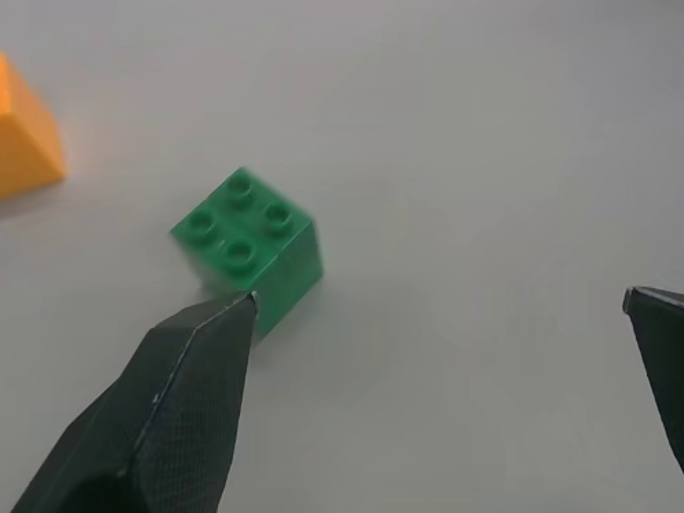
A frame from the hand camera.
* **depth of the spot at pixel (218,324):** 82mm
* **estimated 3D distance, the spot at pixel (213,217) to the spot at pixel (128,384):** 97mm
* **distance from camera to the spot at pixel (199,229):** 160mm
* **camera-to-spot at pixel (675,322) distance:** 82mm
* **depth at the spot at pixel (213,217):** 159mm
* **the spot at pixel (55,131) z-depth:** 224mm
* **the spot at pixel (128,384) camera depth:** 66mm
